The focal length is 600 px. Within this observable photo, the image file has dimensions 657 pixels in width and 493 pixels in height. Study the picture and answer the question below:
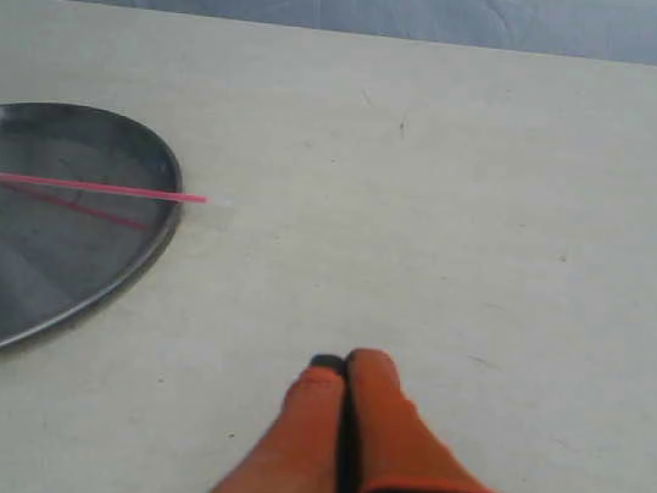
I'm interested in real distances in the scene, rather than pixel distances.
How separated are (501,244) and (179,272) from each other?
0.205 meters

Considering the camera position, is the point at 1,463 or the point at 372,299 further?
the point at 372,299

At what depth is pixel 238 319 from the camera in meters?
0.344

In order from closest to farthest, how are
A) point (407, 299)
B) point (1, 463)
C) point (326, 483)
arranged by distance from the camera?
point (326, 483) < point (1, 463) < point (407, 299)

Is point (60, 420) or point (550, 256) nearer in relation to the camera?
point (60, 420)

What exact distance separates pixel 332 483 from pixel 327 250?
31.1cm

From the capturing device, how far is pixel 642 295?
1.150ft

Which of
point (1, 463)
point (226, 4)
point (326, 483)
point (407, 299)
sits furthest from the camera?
point (226, 4)

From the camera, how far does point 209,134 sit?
0.501 m

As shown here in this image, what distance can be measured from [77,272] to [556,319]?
11.25 inches

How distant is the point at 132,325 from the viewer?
13.51 inches

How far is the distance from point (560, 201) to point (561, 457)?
0.658 ft

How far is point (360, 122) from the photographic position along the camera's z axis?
0.512 m

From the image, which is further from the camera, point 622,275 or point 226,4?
point 226,4

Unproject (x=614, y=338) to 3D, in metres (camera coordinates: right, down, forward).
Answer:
(0.157, 0.050, 0.327)

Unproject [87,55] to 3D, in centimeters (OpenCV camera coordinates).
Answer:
(-24.7, -19.6, 62.8)

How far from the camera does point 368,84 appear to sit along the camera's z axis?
1.857 feet

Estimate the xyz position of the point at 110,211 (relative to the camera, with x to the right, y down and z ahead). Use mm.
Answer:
(-150, -24, 422)

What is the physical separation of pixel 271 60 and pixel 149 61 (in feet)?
0.402

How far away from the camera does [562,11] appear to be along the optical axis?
26.94 inches

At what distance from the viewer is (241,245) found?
0.391m

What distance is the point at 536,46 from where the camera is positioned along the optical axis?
718mm

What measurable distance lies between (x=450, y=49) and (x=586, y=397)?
430 mm
